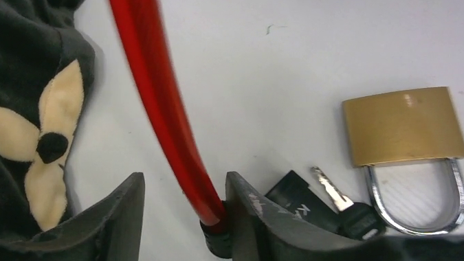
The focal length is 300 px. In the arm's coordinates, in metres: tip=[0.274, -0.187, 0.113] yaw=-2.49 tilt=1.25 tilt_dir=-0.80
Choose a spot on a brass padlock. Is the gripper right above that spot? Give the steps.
Brass padlock: pixel (402, 122)
Going straight down, the gripper lands at: (227, 204)
Gap right in the image ≈ 0.126 m
Gap up in the image ≈ 0.045 m
Image right, in the arm's axes = (cos(yaw), sin(yaw)) = (cos(-2.49), sin(-2.49)) = (-0.795, -0.606)
Image up, in the arm's axes = (-sin(yaw), cos(yaw)) = (0.606, -0.795)
Move = gap right × image right + gap up × image up = 0.126 × (-0.795, -0.606) + 0.045 × (0.606, -0.795) = (-0.073, -0.112) m
New position = tip + move = (0.274, -0.187) + (-0.073, -0.112) = (0.201, -0.299) m
Length of the move = √((-0.073)² + (-0.112)²) = 0.134 m
Lined up (within 0.02 m)? 0.134 ≥ 0.02, so no
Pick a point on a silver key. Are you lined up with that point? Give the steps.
Silver key: pixel (341, 201)
Going straight down, the gripper lands at: (227, 204)
Gap right in the image ≈ 0.083 m
Gap up in the image ≈ -0.003 m
Image right, in the arm's axes = (cos(yaw), sin(yaw)) = (cos(-2.49), sin(-2.49)) = (-0.795, -0.606)
Image up, in the arm's axes = (-sin(yaw), cos(yaw)) = (0.606, -0.795)
Move = gap right × image right + gap up × image up = 0.083 × (-0.795, -0.606) + (-0.003) × (0.606, -0.795) = (-0.068, -0.048) m
New position = tip + move = (0.274, -0.187) + (-0.068, -0.048) = (0.206, -0.235) m
Length of the move = √((-0.068)² + (-0.048)²) = 0.083 m
Lined up (within 0.02 m)? 0.083 ≥ 0.02, so no
